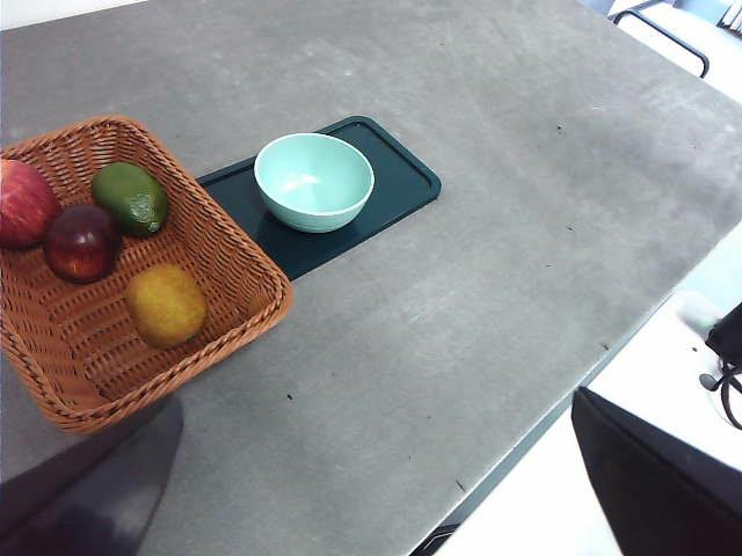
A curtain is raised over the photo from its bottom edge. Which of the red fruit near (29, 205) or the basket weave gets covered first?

the basket weave

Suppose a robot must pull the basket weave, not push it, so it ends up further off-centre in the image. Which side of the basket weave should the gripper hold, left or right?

left

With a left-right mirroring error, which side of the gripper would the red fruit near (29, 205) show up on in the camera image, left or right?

right

